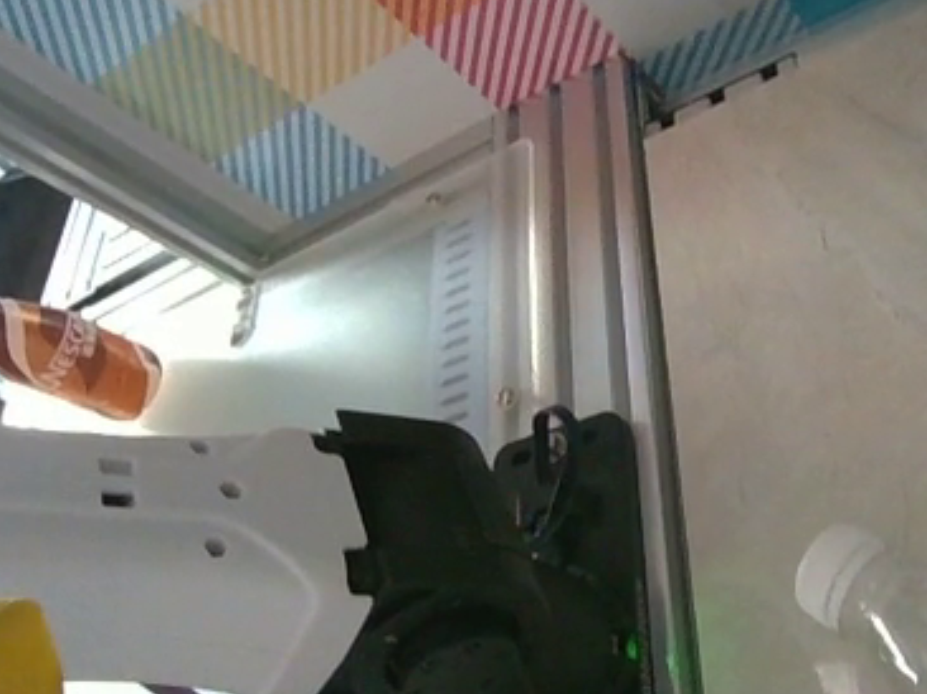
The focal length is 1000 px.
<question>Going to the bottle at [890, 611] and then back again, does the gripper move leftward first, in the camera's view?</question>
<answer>no</answer>
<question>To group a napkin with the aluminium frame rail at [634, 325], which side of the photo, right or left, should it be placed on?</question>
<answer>right</answer>
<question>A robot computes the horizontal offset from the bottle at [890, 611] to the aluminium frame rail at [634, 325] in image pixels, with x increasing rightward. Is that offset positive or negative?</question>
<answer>negative</answer>
